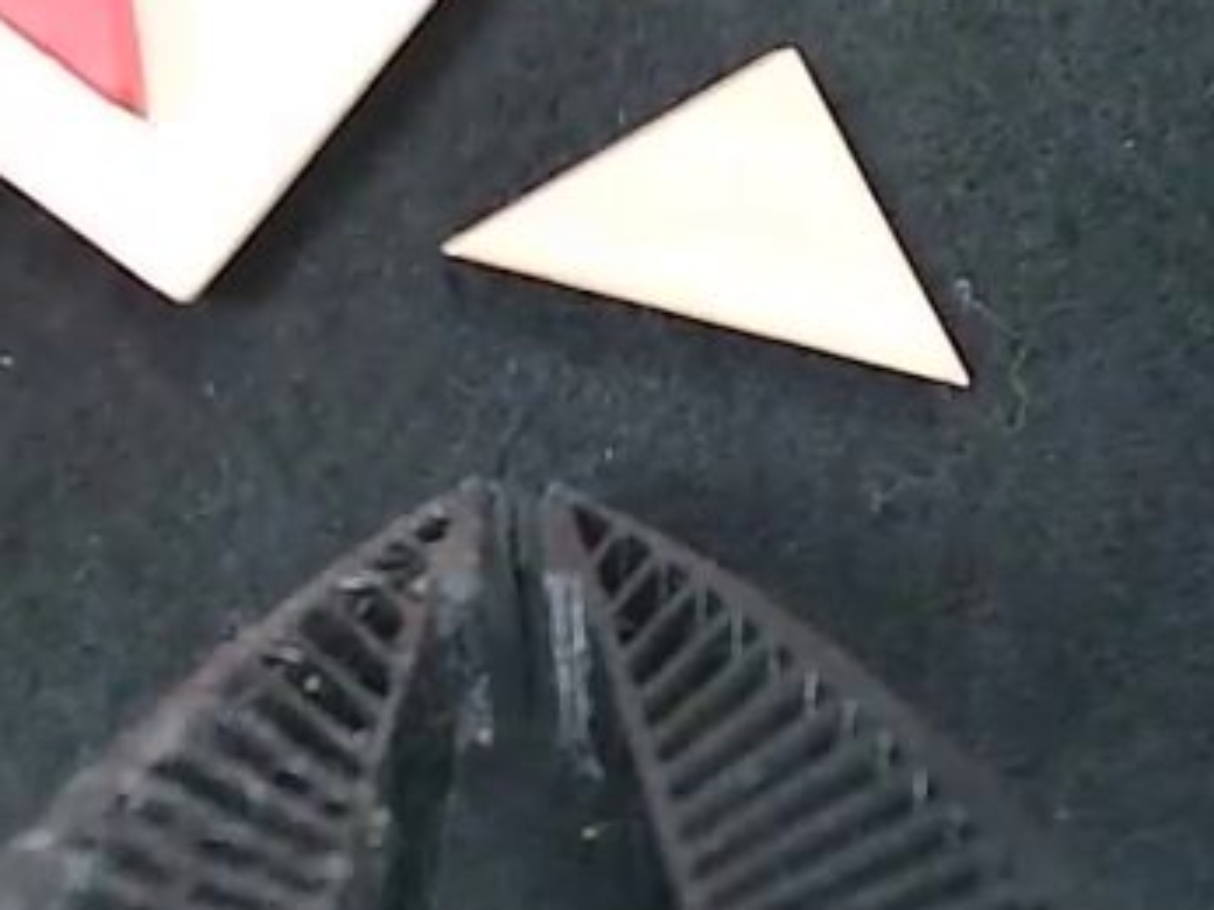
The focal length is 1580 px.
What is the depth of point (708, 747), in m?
0.100
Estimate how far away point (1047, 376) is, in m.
0.157
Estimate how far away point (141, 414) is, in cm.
13.8
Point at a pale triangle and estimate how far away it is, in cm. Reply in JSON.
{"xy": [732, 225], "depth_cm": 14.0}
